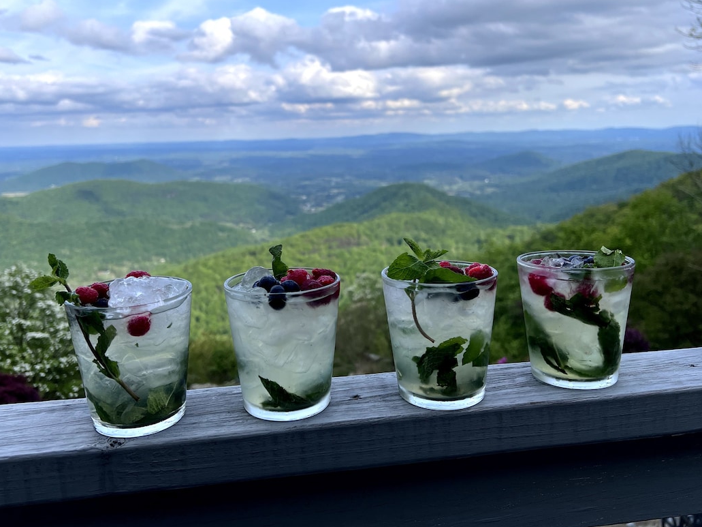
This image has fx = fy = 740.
the clear glass tumbler at column 133, row 359 grasp width (cm): 7.7
length of the clear glass tumbler at column 133, row 359 (cm): 11.0
length estimate for the green mint garnish at column 84, row 320 (cm): 11.3
the clear glass tumbler at column 133, row 359 to the green mint garnish at column 84, row 320 dist (cm): 4.2
the glass rim at column 140, row 304 longest visible dimension (cm): 8.8
